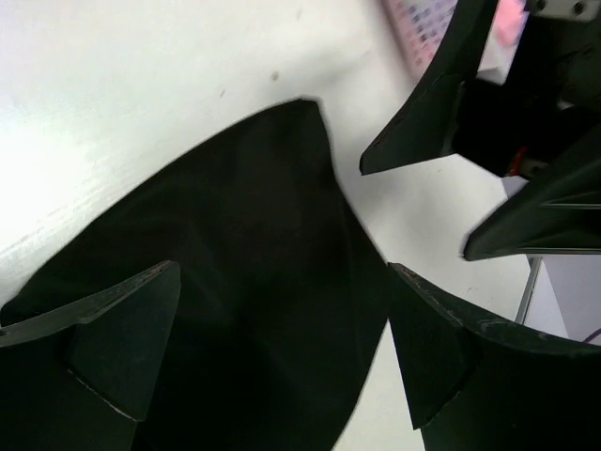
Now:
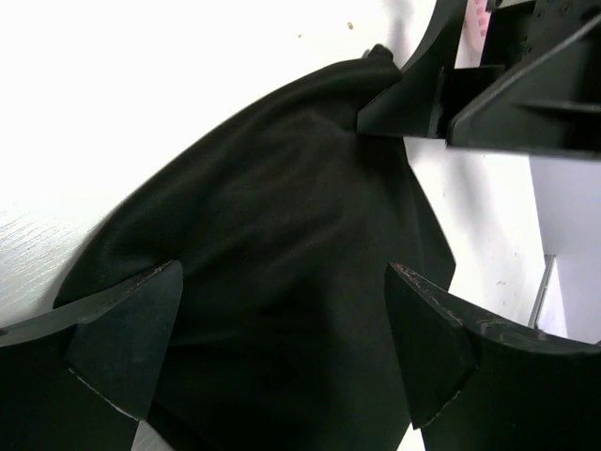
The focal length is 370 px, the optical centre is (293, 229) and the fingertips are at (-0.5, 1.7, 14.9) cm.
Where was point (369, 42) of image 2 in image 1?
[294, 93]
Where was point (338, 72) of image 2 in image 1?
[268, 119]
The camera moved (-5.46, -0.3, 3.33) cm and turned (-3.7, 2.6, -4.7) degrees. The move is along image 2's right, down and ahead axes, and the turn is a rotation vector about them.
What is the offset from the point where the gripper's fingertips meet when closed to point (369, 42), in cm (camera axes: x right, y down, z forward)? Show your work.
In image 1: (294, 93)
Lens distortion: small
Without the rotation = (294, 93) rotated by (3.7, -2.6, 4.7) degrees = (289, 65)
Shift in x = 289 - 369 = -80 px
Pixels from centre = 289 - 293 = -4 px
Depth = (focal length * move right - pixels from centre * move ahead) / shift = (370 * (-5.46) - (-4) * 3.33) / (-80) = (-2020.2 - (-13.32)) / (-80) = -2006.88 / (-80) = 25.1 cm
Right of the camera = (x - centre x) * depth / focal length = (369 - 293) * 25.1 / 370 = 5.2 cm
Down from the camera = (y - centre y) * depth / focal length = (42 - 229) * 25.1 / 370 = -12.7 cm
From the fingertips = (right, down, depth) - fingertips = (5.2, -12.7, 25.1) - (-0.5, 1.7, 14.9) = (5.7, -14.4, 10.2) cm
If I closed now, would that point be between the fingertips? no
